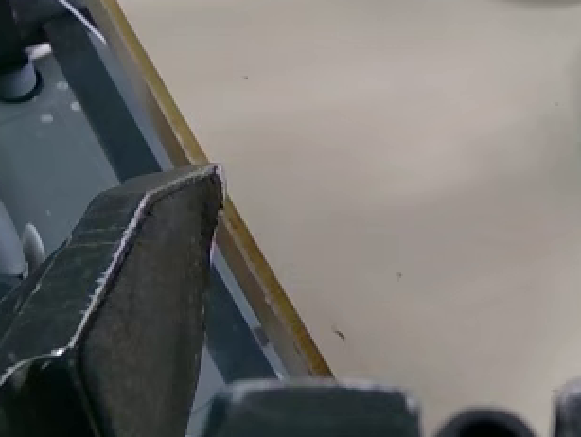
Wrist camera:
**Question:** Compare the depth of the spot at 214,174 and the spot at 477,140. Which is farther?
**Answer:** The more distant is the spot at 477,140.

**Question:** Determine the distance from the spot at 214,174 to the spot at 498,269.
**Answer:** 6.8 centimeters or so.

**Question:** In this photo, does the spot at 498,269 lie less than 30 centimeters from the point the shot was taken from? Answer yes or no.
**Answer:** Yes.

**Question:** Please tell me the depth of the spot at 158,108 as seen from the camera.
**Answer:** 16.6 centimeters from the camera.

**Question:** The spot at 152,27 or the spot at 273,337: which one is nearer the camera?
**Answer:** The spot at 273,337 is closer.

